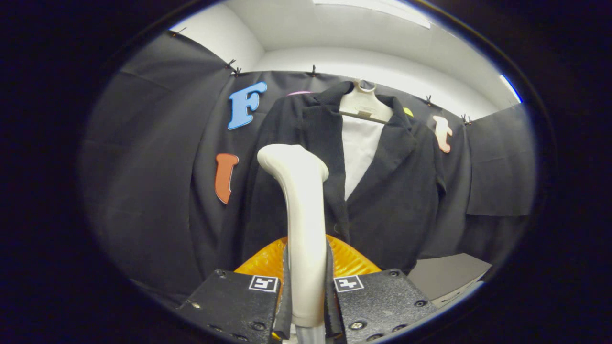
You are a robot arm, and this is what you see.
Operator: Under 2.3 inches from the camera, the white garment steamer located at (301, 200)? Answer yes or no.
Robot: No.
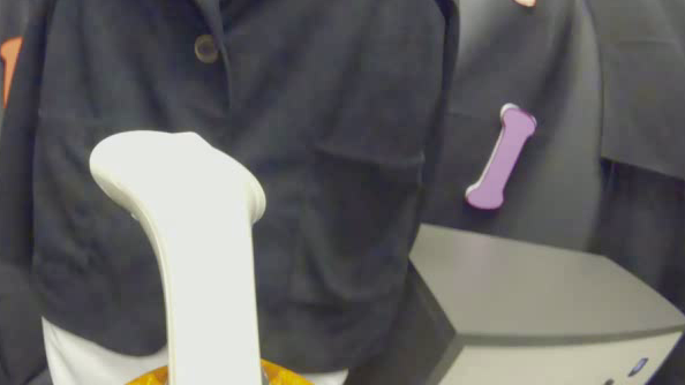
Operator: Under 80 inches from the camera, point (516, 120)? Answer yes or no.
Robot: Yes.
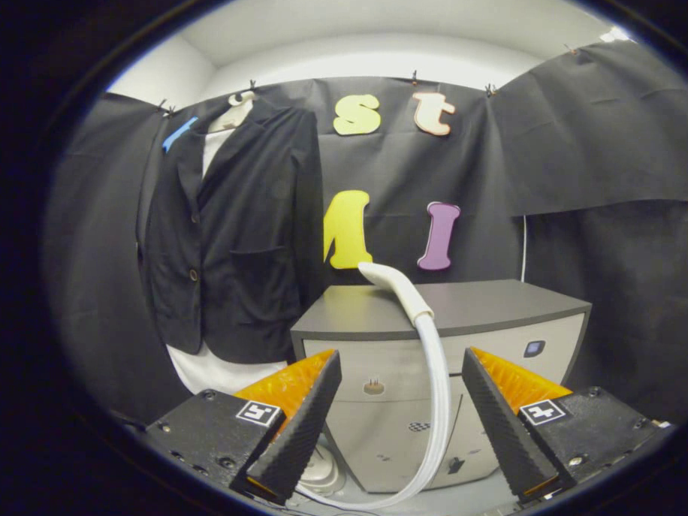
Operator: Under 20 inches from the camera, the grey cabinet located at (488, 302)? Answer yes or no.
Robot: Yes.
